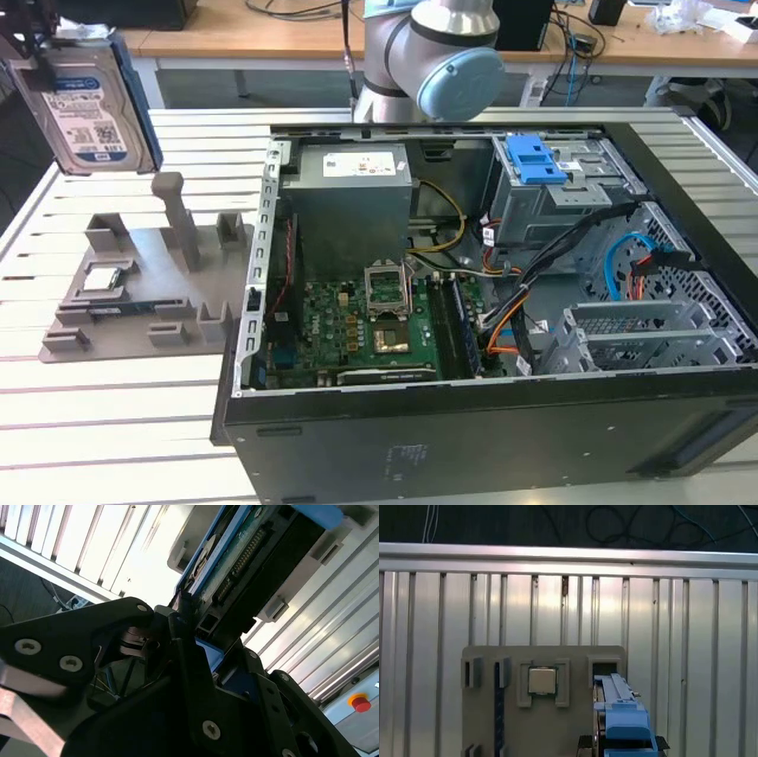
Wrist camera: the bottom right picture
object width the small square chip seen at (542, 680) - 3 centimetres
